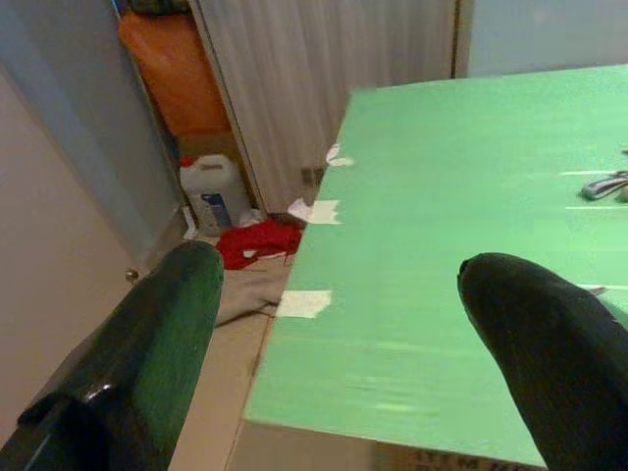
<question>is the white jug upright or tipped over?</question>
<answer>It's standing upright.</answer>
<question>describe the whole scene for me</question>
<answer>A green work surface with pale tape along its left edge fills most of the right side, and two dark gripper fingers reach in from the bottom corners. On the floor to the left are a white plastic jug and some red fabric, with an orange item above them. A light-coloured panel or curtain and walls are behind.</answer>
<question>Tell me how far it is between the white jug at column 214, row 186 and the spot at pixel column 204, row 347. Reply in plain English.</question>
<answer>Looks like 1.077 meters.</answer>
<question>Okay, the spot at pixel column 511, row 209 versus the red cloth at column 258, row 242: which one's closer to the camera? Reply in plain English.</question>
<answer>The spot at pixel column 511, row 209, it seems.</answer>
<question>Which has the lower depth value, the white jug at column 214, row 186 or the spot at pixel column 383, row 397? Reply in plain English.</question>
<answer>Pretty sure it's the spot at pixel column 383, row 397.</answer>
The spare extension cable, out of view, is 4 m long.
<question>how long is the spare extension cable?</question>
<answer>The spare extension cable is 4 m long, per the note.</answer>
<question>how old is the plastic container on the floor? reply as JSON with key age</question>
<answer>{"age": "can't tell from the photo"}</answer>
